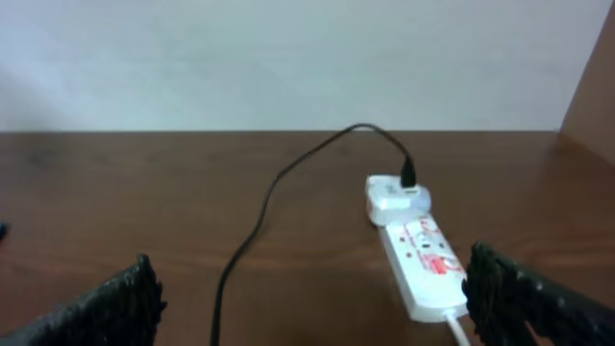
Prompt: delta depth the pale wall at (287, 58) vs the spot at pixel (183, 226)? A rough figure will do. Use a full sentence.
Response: Along the optical axis, the pale wall at (287, 58) is offset behind the spot at pixel (183, 226) by 0.17 meters.

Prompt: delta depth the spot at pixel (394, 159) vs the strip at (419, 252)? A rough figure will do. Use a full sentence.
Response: Along the optical axis, the spot at pixel (394, 159) is offset behind the strip at (419, 252) by 0.21 meters.

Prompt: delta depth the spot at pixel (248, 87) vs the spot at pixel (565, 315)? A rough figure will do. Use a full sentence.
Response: Along the optical axis, the spot at pixel (248, 87) is offset behind the spot at pixel (565, 315) by 0.52 meters.

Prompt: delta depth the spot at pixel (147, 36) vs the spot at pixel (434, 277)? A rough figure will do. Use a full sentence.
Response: Along the optical axis, the spot at pixel (147, 36) is offset behind the spot at pixel (434, 277) by 0.24 meters.

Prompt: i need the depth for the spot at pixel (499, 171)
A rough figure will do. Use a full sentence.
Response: The z-distance from the camera to the spot at pixel (499, 171) is 0.49 meters.

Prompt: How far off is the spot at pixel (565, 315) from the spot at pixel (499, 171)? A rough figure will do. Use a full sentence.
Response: The 3D distance between the spot at pixel (499, 171) and the spot at pixel (565, 315) comes to 0.50 meters.

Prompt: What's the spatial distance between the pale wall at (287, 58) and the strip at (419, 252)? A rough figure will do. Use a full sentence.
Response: Measured point to point, the pale wall at (287, 58) and the strip at (419, 252) are 0.40 meters apart.

